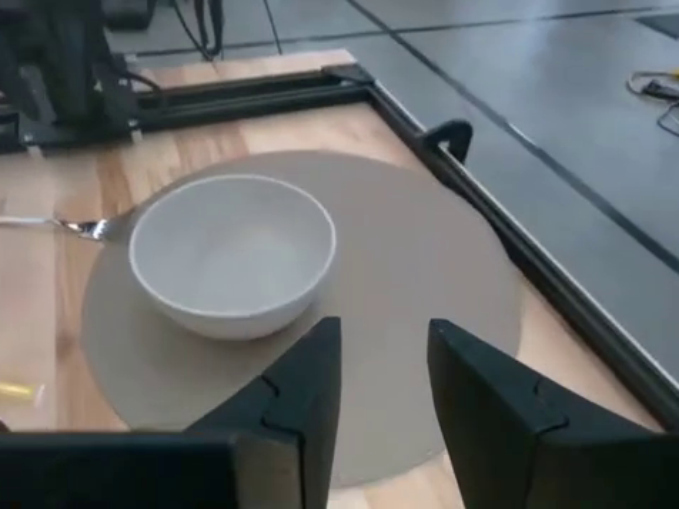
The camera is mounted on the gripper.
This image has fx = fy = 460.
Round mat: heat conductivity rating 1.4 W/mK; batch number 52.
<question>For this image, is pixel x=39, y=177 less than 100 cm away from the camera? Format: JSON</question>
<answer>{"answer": true}</answer>
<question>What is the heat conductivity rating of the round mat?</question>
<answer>The round mat's heat conductivity rating is 1.4 W/mK.</answer>
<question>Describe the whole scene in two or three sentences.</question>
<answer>A white bowl sits on a round grey-brown mat on a light wooden tabletop, with a metal utensil beside it. Two dark gripper fingers reach in from the bottom of the view. A black metal frame runs along the table's edges, and a grey tiled floor lies beyond.</answer>
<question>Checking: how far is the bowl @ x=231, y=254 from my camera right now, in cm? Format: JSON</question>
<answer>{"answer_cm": 41.9}</answer>
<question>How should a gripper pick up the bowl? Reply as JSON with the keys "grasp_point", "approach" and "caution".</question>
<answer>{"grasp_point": "the rim", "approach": "from above, with one finger inside and one outside the wall", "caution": "close gently and keep it level when lifting"}</answer>
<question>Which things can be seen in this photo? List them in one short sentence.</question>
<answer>There is a bowl, a round mat, a fork, a wooden tabletop, a black frame, some cables, a tiled floor and a pair of gripper fingers.</answer>
